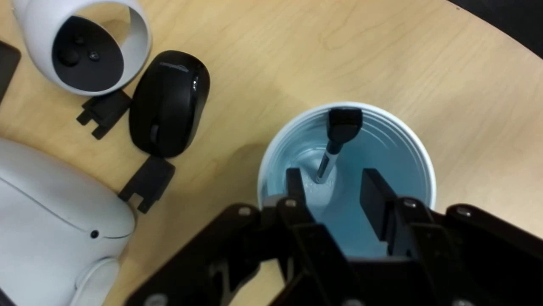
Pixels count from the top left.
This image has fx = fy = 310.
**the depth at the black mouse @ (169, 103)?**
The camera depth at the black mouse @ (169, 103) is 0.266 meters.

**What's the camera depth reading for the spot at (37, 280)?**
The spot at (37, 280) appears at a camera distance of 0.204 meters.

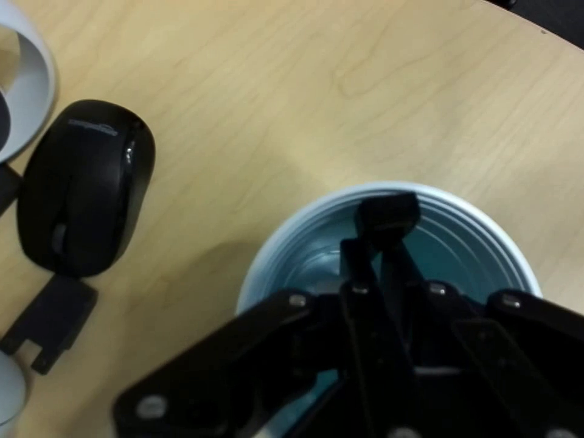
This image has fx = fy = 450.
**the depth at the black mouse @ (86, 188)?**
The camera depth at the black mouse @ (86, 188) is 0.228 meters.

**What's the camera depth reading for the spot at (27, 78)?**
The spot at (27, 78) appears at a camera distance of 0.247 meters.

